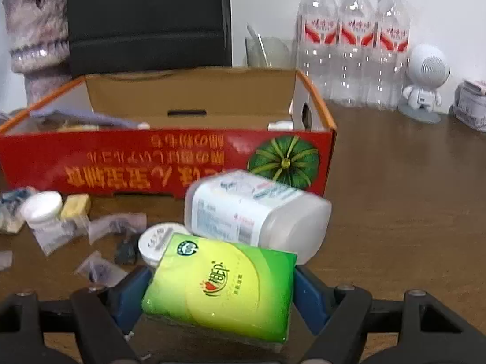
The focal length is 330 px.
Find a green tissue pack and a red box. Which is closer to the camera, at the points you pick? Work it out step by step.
Green tissue pack: pixel (224, 287), depth ≈ 11.8 cm
Red box: pixel (167, 163), depth ≈ 27.1 cm
Compare the depths: 11.8 < 27.1
Answer: green tissue pack
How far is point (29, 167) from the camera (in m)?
0.28
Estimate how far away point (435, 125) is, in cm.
46.3
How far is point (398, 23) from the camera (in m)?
0.42
